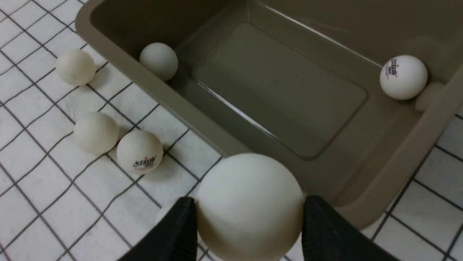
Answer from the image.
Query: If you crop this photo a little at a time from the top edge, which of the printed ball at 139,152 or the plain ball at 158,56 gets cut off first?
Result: The plain ball
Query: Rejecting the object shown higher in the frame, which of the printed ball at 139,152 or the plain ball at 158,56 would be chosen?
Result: The printed ball
